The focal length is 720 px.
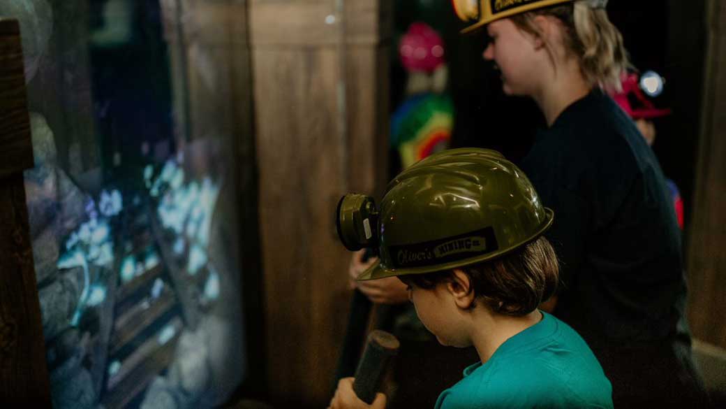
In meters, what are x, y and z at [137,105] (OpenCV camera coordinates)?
(-0.78, -0.34, 2.49)

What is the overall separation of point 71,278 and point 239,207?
4.18 ft

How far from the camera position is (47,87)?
2.01 meters

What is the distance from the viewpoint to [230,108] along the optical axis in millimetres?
3225

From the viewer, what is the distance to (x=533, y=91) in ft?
7.58

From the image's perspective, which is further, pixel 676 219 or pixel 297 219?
pixel 297 219

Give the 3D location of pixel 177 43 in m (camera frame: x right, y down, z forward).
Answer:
(-0.70, -0.61, 2.73)

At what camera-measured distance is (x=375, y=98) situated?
10.5ft

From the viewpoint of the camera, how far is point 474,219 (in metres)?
1.42

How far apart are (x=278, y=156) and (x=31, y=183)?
1516 mm

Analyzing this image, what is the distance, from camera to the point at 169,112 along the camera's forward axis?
2.72m

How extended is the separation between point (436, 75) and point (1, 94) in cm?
325

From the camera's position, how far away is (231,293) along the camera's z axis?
3361 mm

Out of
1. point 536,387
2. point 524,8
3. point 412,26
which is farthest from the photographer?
point 412,26

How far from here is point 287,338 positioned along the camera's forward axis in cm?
365

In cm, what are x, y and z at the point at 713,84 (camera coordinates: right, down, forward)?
(166, -57, 341)

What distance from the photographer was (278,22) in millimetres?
3191

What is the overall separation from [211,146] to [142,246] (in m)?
0.67

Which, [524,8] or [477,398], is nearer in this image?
[477,398]

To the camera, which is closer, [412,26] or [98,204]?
[98,204]

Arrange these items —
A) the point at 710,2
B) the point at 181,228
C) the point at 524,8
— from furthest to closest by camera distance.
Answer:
1. the point at 710,2
2. the point at 181,228
3. the point at 524,8

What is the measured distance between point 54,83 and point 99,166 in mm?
321

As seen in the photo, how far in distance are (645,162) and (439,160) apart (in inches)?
36.6
